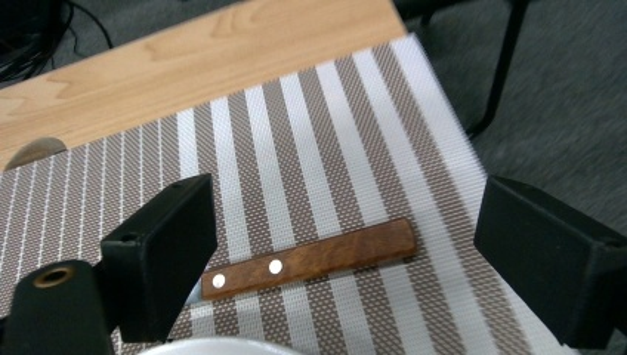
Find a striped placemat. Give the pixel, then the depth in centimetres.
(311, 148), 17.2 centimeters
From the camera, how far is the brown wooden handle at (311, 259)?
14.0 centimeters
